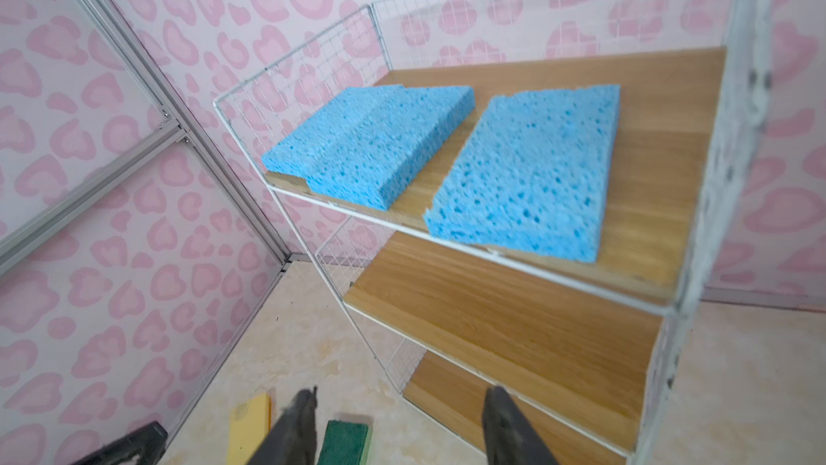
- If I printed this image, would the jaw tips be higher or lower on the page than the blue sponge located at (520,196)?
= Lower
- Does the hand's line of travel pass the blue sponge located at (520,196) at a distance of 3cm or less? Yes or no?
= No
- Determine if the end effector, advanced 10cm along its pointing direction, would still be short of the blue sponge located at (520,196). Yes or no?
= No
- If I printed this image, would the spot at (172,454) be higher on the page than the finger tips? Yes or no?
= No
